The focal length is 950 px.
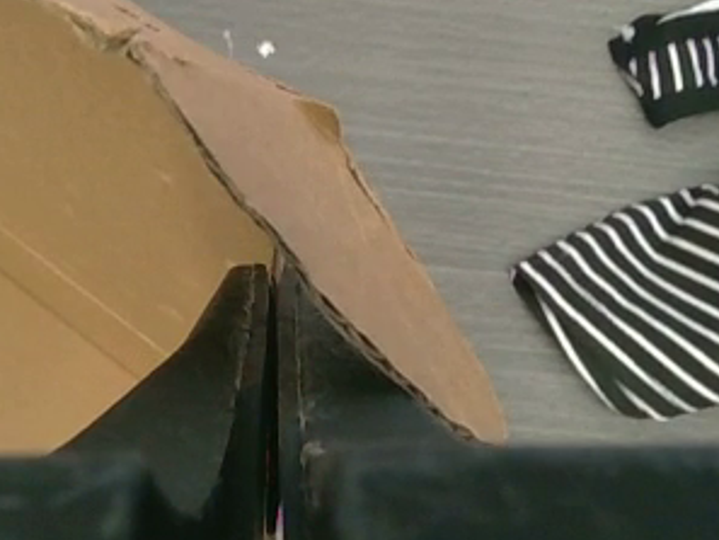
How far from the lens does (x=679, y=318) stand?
38.2 cm

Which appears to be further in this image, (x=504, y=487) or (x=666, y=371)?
(x=666, y=371)

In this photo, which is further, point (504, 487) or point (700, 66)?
point (700, 66)

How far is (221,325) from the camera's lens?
0.115m

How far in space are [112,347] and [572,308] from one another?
7.05 inches

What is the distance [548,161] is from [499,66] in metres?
0.050

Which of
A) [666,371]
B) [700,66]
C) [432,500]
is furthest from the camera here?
[700,66]

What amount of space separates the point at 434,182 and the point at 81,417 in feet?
0.574

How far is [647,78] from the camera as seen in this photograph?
1.388 feet

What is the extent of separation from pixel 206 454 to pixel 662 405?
0.325m

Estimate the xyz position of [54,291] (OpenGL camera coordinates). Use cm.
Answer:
(-11.3, -0.8, -34.7)

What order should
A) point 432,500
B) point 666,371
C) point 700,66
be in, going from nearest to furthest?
point 432,500, point 666,371, point 700,66

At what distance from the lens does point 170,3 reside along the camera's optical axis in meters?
0.428

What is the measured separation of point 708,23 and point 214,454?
40.7 cm

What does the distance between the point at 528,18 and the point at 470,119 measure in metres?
0.061

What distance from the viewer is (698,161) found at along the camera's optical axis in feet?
1.400

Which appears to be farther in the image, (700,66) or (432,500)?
(700,66)

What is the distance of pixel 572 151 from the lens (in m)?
0.423

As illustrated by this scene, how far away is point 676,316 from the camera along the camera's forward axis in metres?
0.382

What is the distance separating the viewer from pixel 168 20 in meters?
0.426

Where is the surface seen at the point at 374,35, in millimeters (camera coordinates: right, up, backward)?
(7, 108, -432)

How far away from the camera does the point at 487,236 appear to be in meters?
0.408

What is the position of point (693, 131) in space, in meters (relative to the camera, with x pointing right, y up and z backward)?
(0.148, 0.062, -0.430)
